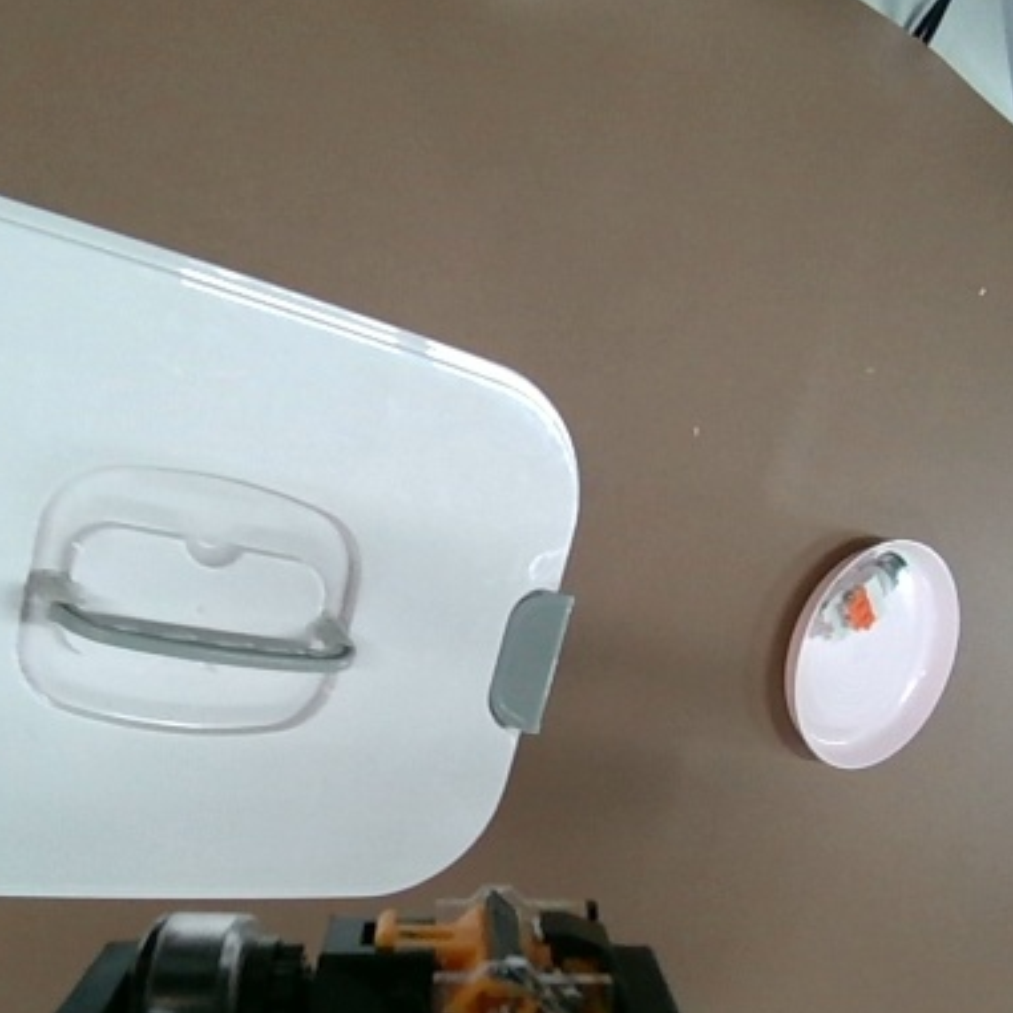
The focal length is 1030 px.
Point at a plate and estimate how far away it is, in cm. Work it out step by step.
Position in the image: (873, 647)
Edge pixels: (821, 755), (926, 546)
Apparent span = sqrt((926 - 821)^2 + (755 - 546)^2) = 234 px
True span ≈ 17.9 cm
Distance = focal length * true span / apparent span = 1030 * 17.9 / 234 = 78.8 cm
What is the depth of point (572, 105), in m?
0.571
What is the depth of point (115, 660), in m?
0.373
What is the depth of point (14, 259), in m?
0.324
